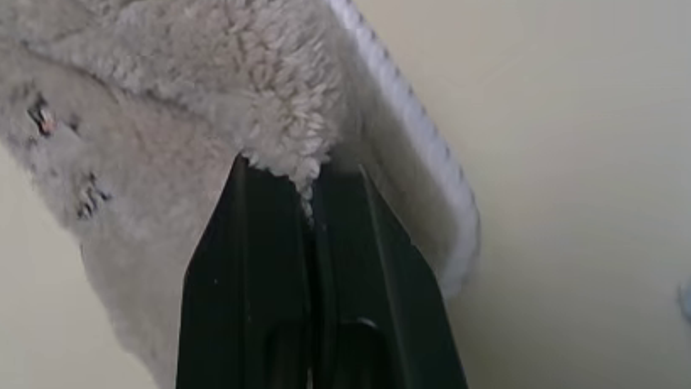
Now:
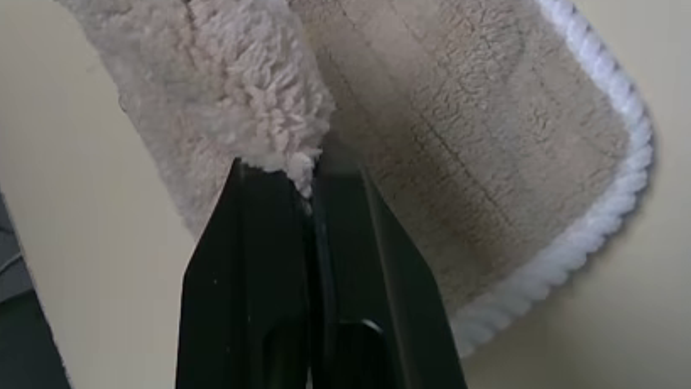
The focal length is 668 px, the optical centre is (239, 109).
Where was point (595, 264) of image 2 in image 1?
hidden
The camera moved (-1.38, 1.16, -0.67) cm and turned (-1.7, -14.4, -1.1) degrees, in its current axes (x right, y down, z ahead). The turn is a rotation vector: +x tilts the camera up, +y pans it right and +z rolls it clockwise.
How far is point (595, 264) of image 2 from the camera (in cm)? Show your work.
In image 1: hidden, so can't triangulate
Depth by eye ≈ 16.7 cm
